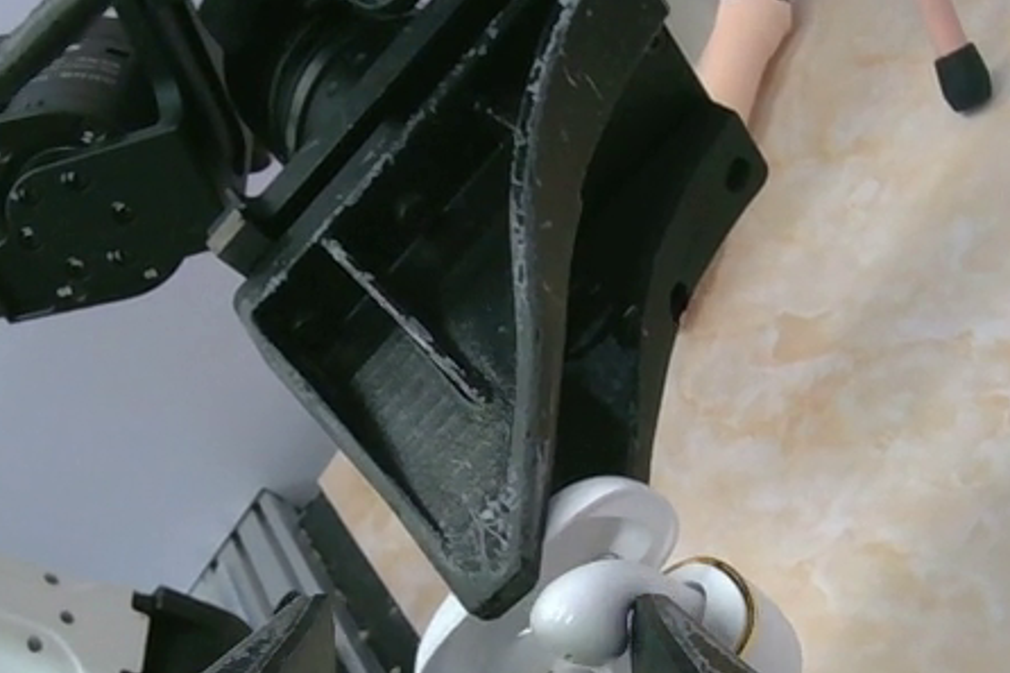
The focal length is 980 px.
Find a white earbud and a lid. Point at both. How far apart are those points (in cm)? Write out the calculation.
White earbud: at (578, 617), depth ≈ 14.7 cm
Lid: at (612, 517), depth ≈ 15.6 cm
Difference in the image plane ≈ 1.6 cm
Depth difference = 15.6 - 14.7 = 0.9 cm
Distance = sqrt(difference in the image plane^2 + depth difference^2) = sqrt(1.6^2 + 0.9^2) = 1.8 cm
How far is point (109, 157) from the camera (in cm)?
24.2
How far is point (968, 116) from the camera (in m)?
0.443
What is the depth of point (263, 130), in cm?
25.9
